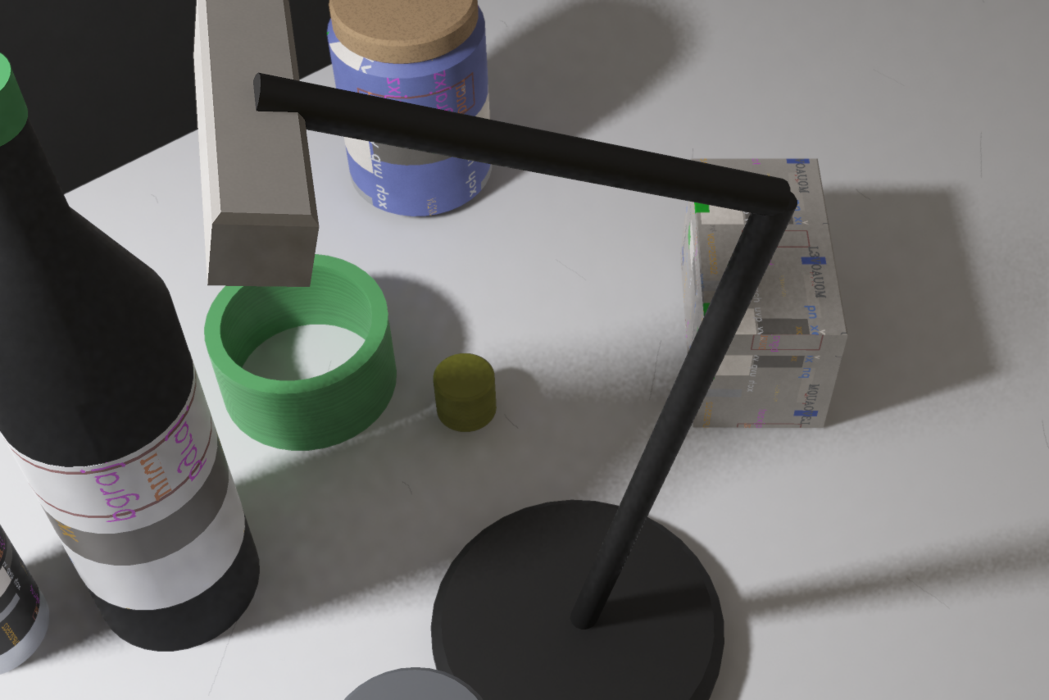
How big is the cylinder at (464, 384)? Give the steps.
Actual size ≈ 3.9 cm
Edges: (462, 353), (467, 431)
Apparent size = √((467 - 462)² + (431 - 353)²) = 78 px
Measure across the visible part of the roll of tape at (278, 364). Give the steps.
Actual size ≈ 8.8 cm
Edges: (218, 384), (389, 329)
Apparent size = √((389 - 218)² + (384 - 329)²) = 180 px
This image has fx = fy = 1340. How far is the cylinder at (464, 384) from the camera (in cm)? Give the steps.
Depth = focal length · actual size / apparent size = 1340 · 3.9 / 78 = 67.0 cm
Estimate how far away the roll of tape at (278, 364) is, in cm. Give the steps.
Depth = focal length · actual size / apparent size = 1340 · 8.8 / 180 = 65.5 cm
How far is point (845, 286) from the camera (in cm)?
74.3
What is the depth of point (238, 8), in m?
0.365
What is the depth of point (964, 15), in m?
0.891
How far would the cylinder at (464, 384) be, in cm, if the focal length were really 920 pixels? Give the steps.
Depth = focal length · actual size / apparent size = 920 · 3.9 / 78 = 46.0 cm
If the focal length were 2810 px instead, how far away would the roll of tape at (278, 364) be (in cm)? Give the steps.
Depth = focal length · actual size / apparent size = 2810 · 8.8 / 180 = 137.4 cm
